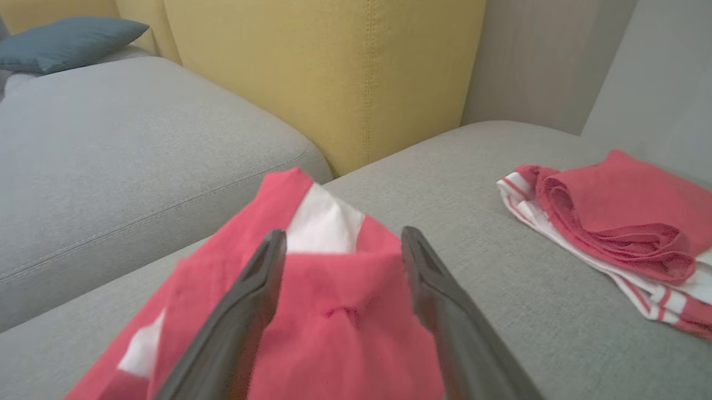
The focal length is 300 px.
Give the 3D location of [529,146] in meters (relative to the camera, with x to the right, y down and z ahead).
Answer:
(0.241, -0.074, 0.424)

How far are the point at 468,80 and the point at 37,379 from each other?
719 millimetres

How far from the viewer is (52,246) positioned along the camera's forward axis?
0.32m

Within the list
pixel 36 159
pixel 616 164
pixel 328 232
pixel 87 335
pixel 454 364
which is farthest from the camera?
pixel 36 159

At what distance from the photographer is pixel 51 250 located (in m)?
0.31

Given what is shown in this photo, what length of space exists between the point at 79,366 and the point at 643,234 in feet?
1.32

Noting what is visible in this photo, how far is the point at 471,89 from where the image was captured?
654 millimetres

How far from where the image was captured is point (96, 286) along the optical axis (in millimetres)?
333

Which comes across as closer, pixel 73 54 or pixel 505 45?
pixel 505 45

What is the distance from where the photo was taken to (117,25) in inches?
46.26

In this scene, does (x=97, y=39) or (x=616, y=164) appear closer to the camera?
(x=616, y=164)

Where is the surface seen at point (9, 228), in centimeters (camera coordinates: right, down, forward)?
(-41.4, 3.3, 31.9)

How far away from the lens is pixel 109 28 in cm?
114.5

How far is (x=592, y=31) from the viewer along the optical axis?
0.48 meters

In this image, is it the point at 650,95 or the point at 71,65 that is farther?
the point at 71,65

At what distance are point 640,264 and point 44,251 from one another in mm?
572

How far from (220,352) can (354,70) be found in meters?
0.46

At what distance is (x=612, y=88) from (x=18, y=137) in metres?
1.19

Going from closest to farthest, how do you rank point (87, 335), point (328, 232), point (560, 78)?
1. point (328, 232)
2. point (87, 335)
3. point (560, 78)

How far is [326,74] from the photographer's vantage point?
0.50 meters

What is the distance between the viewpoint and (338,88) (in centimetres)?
49.5

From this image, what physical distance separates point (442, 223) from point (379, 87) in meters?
0.28

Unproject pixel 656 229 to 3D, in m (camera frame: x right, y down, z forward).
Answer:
(0.216, 0.021, 0.213)
